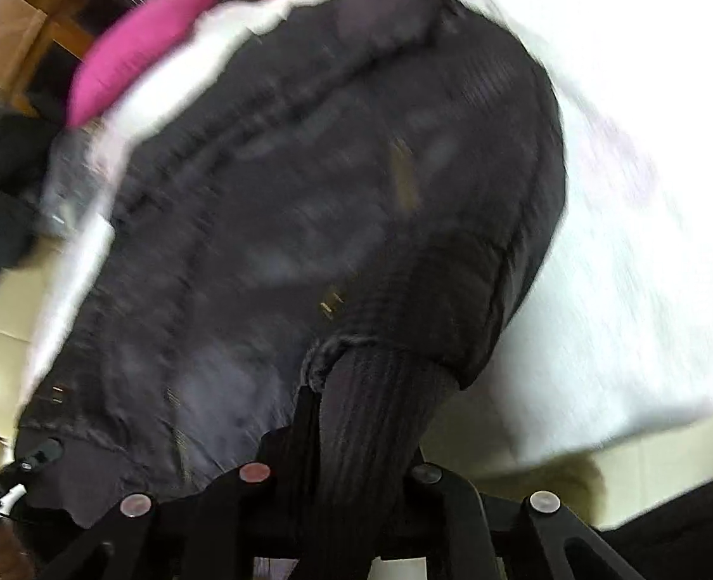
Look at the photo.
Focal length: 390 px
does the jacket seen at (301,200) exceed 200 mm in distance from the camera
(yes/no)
yes
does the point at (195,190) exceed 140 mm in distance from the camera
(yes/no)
yes
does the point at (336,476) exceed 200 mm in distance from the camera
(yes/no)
no
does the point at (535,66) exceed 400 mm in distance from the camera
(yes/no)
no
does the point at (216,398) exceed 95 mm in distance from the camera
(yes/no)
yes
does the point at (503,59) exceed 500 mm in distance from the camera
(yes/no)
no
